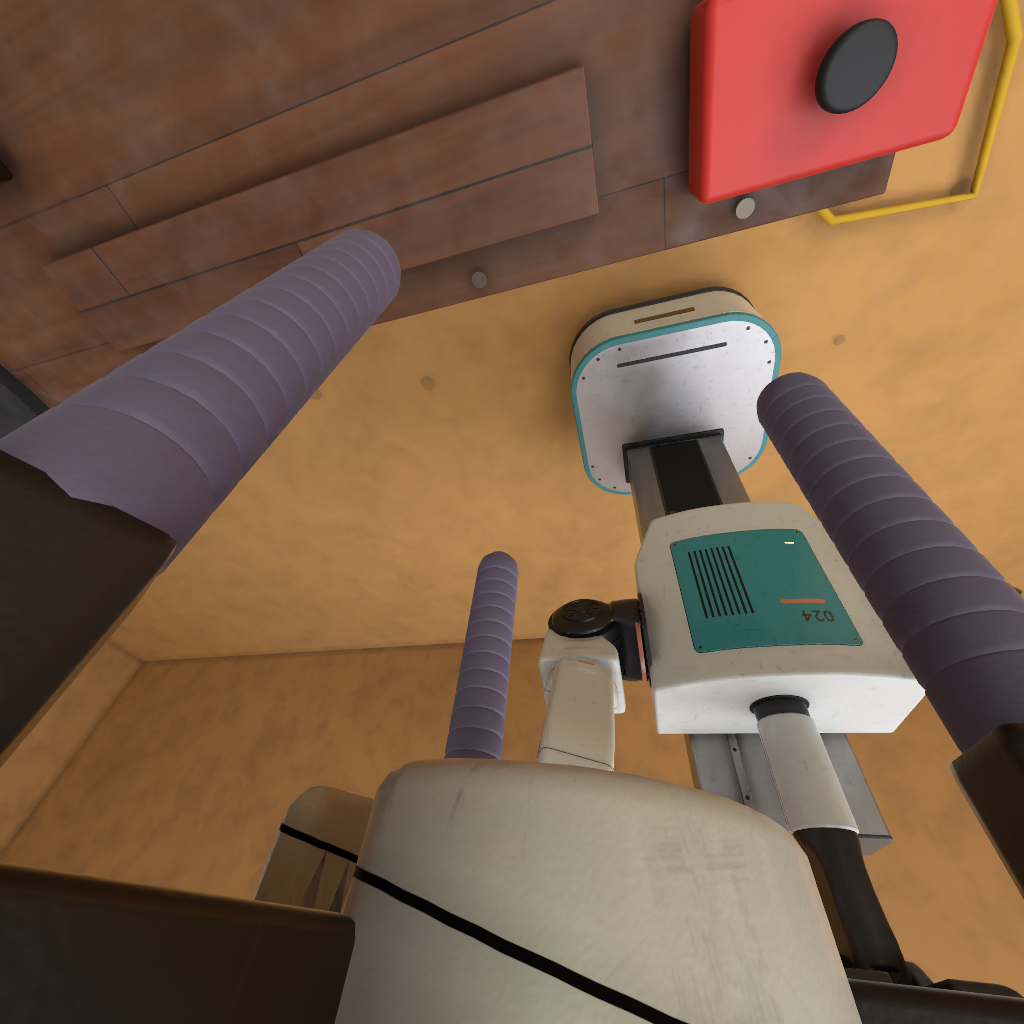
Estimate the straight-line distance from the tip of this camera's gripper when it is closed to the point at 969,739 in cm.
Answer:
11.0

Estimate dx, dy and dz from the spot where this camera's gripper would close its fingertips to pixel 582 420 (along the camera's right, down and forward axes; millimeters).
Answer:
(179, -223, 1030)

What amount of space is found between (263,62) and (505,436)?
119.2 cm

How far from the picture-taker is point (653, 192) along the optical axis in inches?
15.77

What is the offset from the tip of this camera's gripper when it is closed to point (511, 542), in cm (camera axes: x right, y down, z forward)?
(-1.5, 16.3, 178.8)

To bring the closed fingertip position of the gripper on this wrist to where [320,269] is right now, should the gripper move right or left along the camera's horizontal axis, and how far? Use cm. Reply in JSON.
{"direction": "left", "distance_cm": 4.7}

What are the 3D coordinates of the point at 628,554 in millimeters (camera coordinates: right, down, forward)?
(520, 190, 1915)

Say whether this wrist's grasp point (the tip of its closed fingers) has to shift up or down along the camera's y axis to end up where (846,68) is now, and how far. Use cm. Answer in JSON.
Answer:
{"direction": "up", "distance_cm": 26.4}

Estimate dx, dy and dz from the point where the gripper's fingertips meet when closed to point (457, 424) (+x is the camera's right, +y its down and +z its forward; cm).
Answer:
(-20.5, -28.3, 137.9)

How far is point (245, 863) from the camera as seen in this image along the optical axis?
2.023m

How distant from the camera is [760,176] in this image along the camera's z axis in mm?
344

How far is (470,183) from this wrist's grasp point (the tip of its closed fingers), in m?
0.374

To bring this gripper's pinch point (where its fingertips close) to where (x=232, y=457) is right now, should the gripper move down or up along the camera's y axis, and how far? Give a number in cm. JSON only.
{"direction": "down", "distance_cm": 2.0}

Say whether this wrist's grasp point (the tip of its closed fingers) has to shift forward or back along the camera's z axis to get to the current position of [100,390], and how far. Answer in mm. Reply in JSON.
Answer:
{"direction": "back", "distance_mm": 95}

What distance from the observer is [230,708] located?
268.2cm

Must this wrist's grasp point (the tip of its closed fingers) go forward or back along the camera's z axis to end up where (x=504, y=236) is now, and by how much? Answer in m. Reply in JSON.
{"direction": "forward", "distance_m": 0.278}

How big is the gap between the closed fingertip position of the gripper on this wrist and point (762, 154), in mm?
369

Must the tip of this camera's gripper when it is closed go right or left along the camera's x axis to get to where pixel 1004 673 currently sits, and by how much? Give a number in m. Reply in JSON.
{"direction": "right", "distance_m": 0.051}

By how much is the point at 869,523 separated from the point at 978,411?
74.04 inches

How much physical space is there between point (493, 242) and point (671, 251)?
2.945ft
